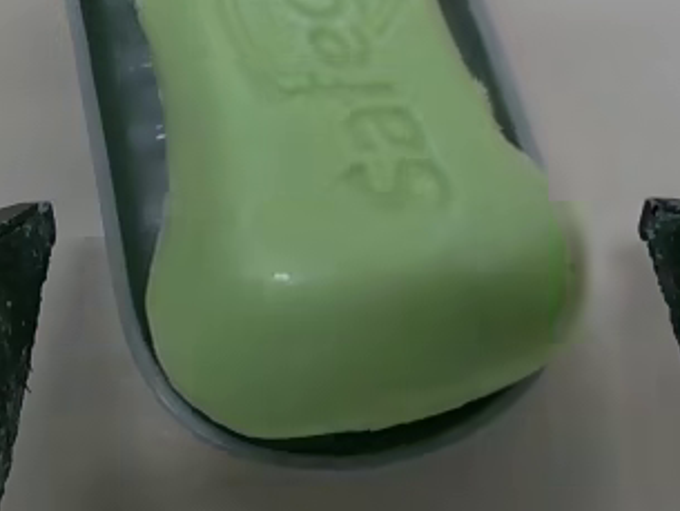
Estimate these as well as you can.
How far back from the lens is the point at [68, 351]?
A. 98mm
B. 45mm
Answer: A
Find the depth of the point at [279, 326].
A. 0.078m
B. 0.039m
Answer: A
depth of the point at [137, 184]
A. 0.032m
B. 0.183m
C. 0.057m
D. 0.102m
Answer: D
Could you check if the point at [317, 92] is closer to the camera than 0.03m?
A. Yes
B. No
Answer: B
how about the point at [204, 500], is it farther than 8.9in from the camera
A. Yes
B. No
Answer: B
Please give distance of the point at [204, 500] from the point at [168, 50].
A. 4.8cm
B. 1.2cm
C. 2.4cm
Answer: A
